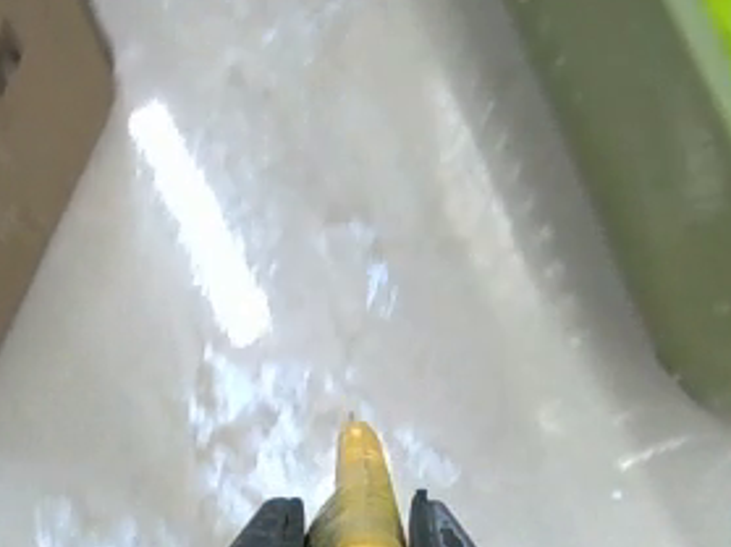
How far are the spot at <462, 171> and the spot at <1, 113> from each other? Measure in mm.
198 millimeters.
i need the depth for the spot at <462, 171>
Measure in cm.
46.1 centimeters.
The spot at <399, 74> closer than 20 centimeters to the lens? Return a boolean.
False
